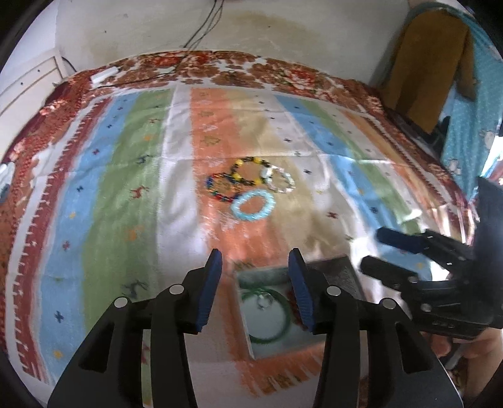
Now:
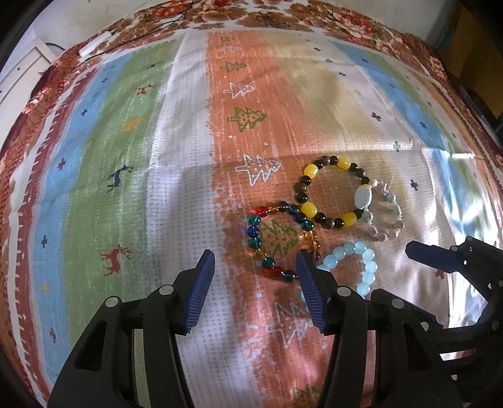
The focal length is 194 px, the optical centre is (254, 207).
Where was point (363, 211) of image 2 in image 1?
[266, 178]
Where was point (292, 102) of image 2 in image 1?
[235, 134]
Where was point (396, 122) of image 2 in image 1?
[303, 142]
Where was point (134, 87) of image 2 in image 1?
[146, 118]
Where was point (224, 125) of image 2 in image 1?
[199, 143]
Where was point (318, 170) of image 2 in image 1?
[243, 162]
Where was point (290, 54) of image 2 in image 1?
[241, 107]
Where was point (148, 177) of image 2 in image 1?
[161, 160]
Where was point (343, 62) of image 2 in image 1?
[277, 110]
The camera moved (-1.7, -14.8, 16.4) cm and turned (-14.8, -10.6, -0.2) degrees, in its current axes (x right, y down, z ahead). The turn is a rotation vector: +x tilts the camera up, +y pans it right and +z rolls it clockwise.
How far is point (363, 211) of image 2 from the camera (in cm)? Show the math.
Same point in image 1: (266, 178)
Lens distortion: too large to triangulate
Depth ≈ 16.0 cm
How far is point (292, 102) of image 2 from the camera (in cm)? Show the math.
Same point in image 1: (235, 134)
Lens distortion: too large to triangulate
Depth ≈ 21.8 cm
